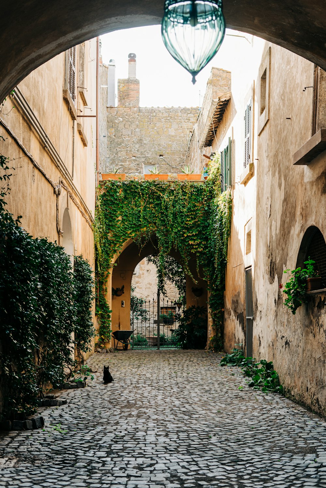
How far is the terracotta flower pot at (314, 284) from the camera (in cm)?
621.1
